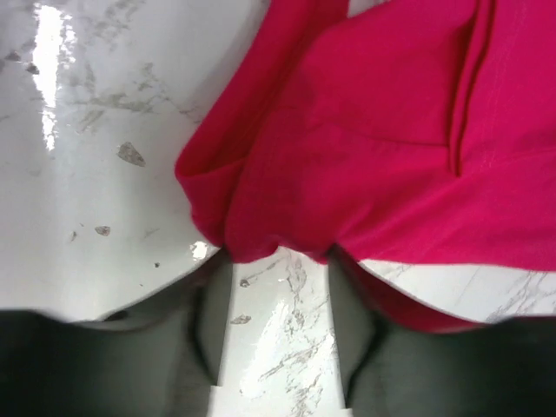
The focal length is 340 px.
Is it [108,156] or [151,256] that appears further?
[151,256]

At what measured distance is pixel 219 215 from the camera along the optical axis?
0.14m

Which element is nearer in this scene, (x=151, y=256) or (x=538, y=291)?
(x=151, y=256)

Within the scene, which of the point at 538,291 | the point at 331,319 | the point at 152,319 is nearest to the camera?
the point at 152,319

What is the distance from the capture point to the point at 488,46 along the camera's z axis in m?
0.14

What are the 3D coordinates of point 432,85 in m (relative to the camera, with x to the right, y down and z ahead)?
(0.066, -0.055, 0.150)

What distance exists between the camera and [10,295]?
0.437ft

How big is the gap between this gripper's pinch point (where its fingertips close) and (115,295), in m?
0.07

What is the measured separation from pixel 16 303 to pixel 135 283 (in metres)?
0.04

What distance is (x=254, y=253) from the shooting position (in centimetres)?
15.1

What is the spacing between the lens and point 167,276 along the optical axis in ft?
0.51

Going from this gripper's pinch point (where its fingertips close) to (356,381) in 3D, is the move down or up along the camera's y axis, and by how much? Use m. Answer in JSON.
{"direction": "down", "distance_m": 0.028}

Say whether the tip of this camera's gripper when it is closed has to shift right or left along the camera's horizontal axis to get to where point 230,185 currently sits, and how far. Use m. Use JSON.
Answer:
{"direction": "left", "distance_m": 0.019}

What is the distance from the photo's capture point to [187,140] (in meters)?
0.13

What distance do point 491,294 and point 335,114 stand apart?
0.720ft

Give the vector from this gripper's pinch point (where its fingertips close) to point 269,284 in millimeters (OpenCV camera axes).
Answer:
(-5, 21, 30)

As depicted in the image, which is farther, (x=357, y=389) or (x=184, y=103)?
(x=184, y=103)

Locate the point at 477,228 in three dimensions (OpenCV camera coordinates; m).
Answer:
(0.117, 0.011, 0.203)

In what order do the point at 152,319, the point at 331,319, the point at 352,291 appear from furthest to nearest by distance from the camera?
the point at 331,319
the point at 352,291
the point at 152,319

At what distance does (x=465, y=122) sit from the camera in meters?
0.16

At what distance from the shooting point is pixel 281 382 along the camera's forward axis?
22.2cm

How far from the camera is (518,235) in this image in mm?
218

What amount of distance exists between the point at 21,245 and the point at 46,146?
4.1cm

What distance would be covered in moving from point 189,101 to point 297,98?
4.0cm

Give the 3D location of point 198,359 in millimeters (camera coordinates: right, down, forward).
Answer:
(-22, 38, 87)

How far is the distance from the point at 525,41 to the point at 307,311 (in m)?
0.17

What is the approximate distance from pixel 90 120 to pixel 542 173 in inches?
9.32
